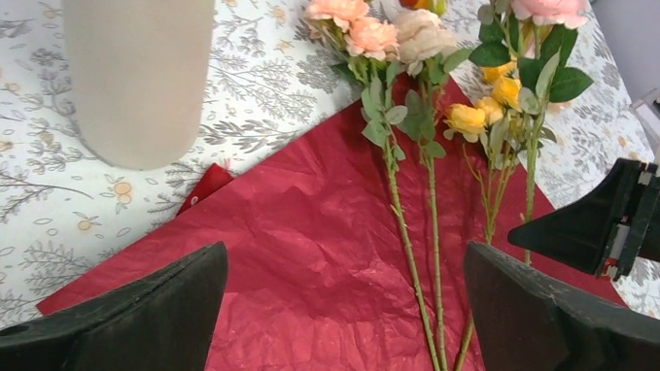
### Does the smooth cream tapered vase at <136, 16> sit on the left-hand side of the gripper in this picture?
Yep

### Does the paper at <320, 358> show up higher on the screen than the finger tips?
Nope

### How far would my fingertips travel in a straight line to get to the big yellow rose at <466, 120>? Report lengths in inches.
16.4 in

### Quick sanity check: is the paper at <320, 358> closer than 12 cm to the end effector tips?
Nope

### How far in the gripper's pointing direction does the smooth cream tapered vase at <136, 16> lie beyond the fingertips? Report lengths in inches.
4.9 in

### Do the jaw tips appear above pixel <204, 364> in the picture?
Yep

